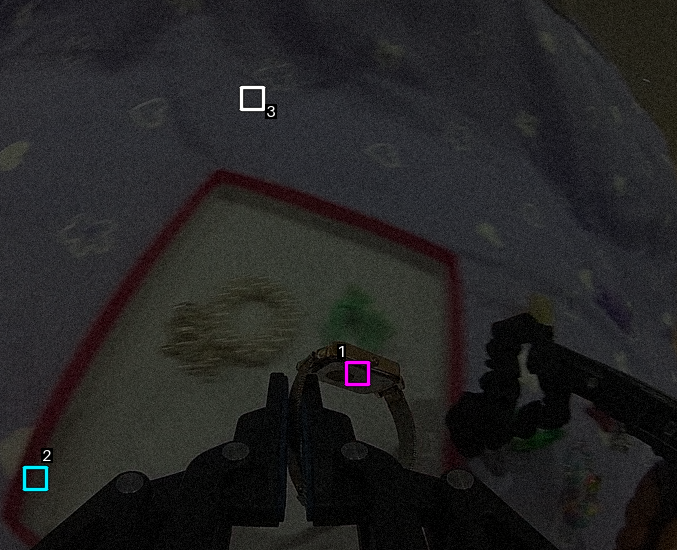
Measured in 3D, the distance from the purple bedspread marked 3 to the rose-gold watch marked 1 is 29.8 centimeters.
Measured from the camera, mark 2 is 9.3 centimeters away.
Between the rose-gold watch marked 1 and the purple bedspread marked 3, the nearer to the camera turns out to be the rose-gold watch.
